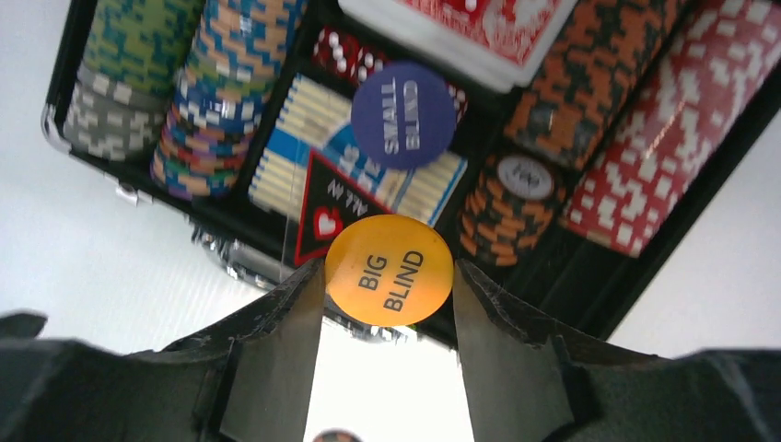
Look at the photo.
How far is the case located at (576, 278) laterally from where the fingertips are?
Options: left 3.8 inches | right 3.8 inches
right 3.8 inches
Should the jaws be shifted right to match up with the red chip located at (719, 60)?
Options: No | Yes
Yes
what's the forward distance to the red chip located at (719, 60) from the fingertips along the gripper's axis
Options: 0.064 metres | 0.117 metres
0.064 metres
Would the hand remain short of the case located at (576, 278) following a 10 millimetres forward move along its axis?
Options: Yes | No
Yes
